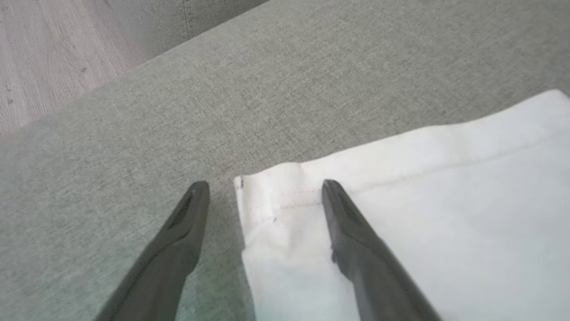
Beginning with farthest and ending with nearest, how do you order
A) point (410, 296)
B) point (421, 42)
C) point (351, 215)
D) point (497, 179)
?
1. point (421, 42)
2. point (497, 179)
3. point (351, 215)
4. point (410, 296)

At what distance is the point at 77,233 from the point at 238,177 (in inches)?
2.57

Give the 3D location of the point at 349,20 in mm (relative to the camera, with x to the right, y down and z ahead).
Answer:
(33, -72, 148)

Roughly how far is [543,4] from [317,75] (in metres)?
0.130

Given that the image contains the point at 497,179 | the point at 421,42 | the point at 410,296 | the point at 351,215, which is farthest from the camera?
the point at 421,42

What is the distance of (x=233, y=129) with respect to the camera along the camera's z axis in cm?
12.2

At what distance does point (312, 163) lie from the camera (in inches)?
4.41

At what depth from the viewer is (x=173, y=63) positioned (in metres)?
0.140

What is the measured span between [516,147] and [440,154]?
0.031 metres

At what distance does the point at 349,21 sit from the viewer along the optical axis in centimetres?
14.7

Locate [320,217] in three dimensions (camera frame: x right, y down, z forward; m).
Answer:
(0.012, 0.020, 0.101)

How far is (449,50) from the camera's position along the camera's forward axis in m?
0.137

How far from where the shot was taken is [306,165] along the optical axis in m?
0.111

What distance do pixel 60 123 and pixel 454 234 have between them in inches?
6.71

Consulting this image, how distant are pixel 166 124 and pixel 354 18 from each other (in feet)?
0.351

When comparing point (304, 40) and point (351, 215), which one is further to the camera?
point (304, 40)

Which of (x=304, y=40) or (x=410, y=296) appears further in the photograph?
(x=304, y=40)

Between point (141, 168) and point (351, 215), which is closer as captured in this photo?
point (351, 215)

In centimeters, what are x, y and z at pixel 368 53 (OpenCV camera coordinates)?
(3.9, -5.1, 13.7)

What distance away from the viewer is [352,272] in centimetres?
7.8

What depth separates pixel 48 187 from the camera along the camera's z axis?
0.359 feet

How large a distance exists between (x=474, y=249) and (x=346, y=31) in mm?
110

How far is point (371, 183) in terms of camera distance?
0.109 m
